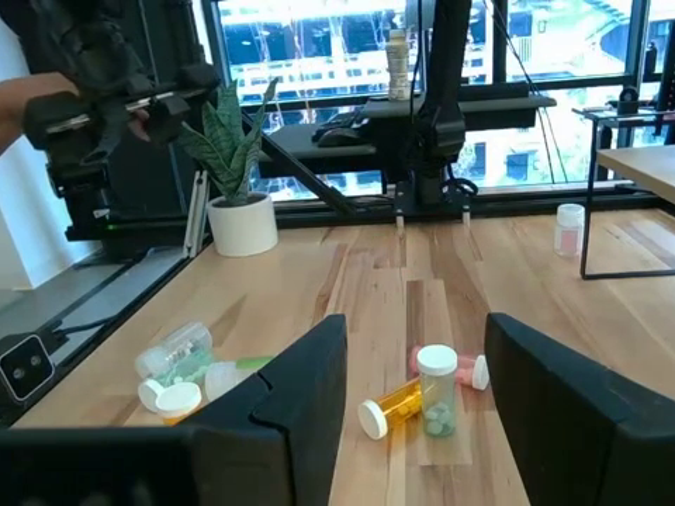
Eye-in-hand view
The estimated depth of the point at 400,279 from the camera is 21.6 inches.
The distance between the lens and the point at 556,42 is 120.7 inches.
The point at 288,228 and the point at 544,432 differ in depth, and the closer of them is the point at 544,432.
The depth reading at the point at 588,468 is 2.4 inches.
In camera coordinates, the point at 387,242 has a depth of 26.3 inches.
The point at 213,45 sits 28.5 inches from the camera.
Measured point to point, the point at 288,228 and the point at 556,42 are 124.1 inches apart.
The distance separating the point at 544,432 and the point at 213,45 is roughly 30.4 inches.
